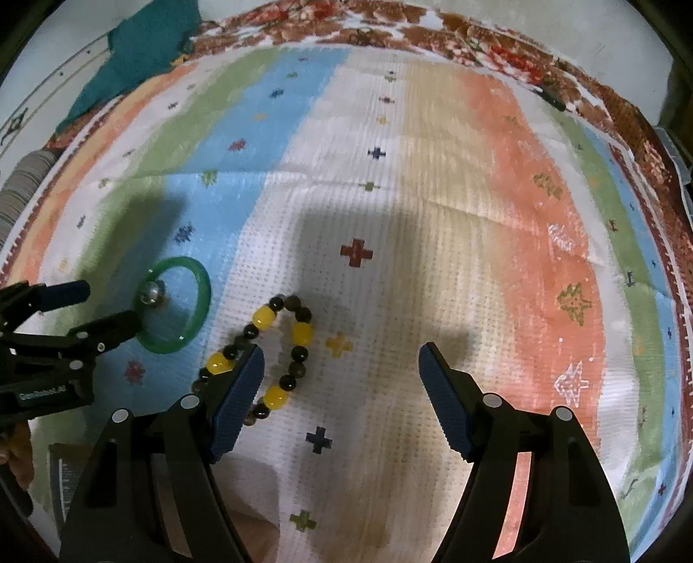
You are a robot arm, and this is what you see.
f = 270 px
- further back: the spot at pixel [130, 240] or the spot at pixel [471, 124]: The spot at pixel [471, 124].
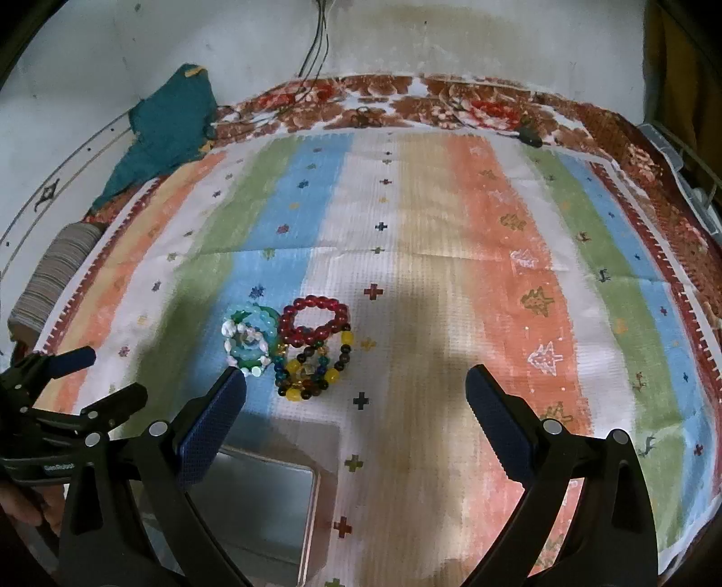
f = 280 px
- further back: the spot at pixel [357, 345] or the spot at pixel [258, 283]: The spot at pixel [258, 283].
